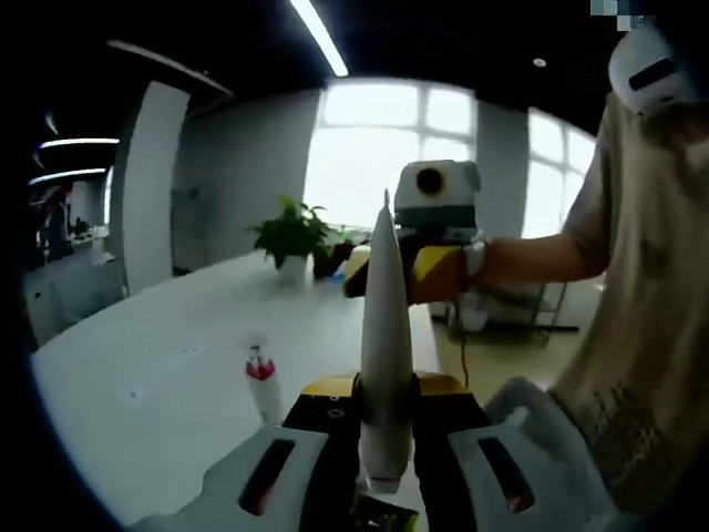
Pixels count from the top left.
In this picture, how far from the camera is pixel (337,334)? Maybe 63.7 centimetres.
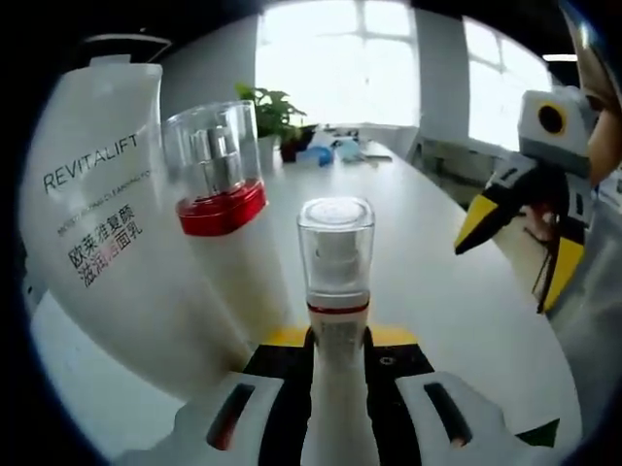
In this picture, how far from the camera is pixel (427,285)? Maybe 20.2 centimetres.
